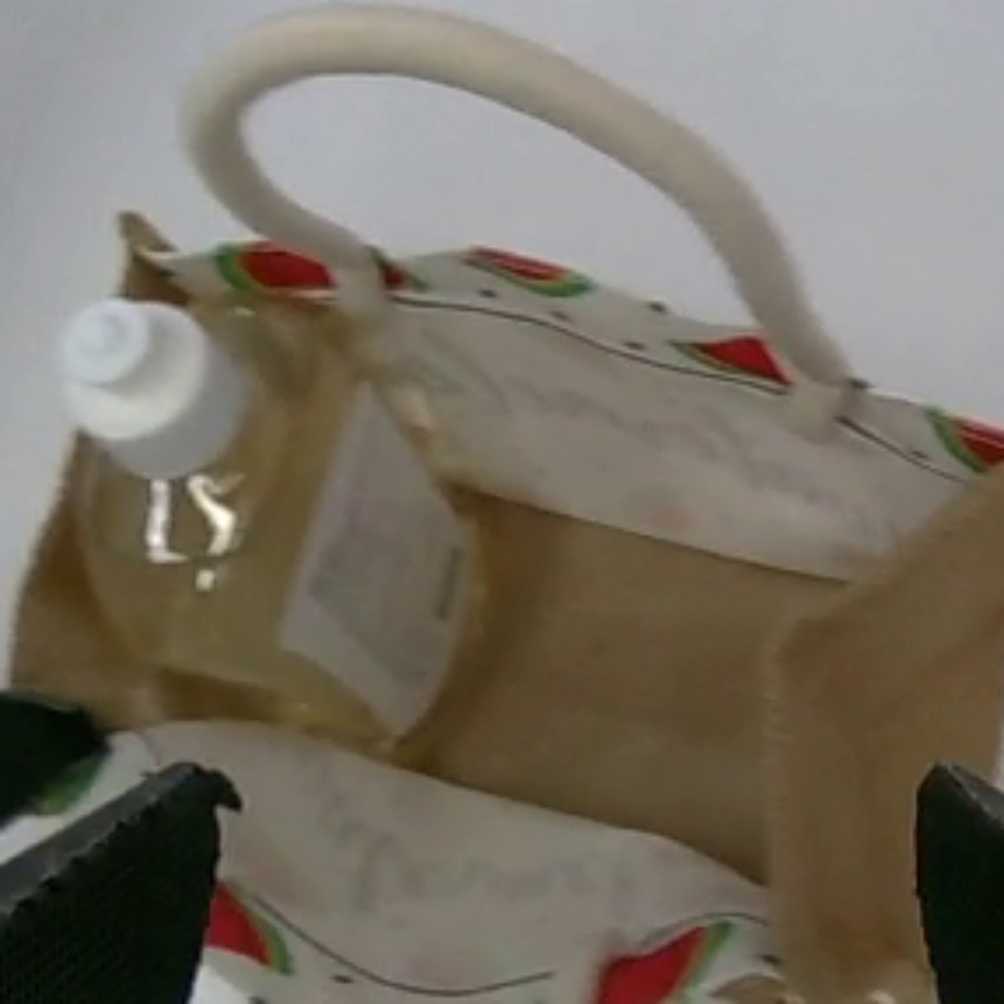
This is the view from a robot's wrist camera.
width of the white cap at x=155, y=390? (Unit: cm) roughly 3.8 centimetres
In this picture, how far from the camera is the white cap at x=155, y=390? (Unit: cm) It's about 26.7 centimetres away.
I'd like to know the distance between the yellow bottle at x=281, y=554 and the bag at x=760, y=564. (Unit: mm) The distance is about 161 millimetres.
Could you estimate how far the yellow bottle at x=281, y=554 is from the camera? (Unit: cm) Roughly 29.3 centimetres.
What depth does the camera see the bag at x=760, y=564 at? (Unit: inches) Roughly 16.0 inches.
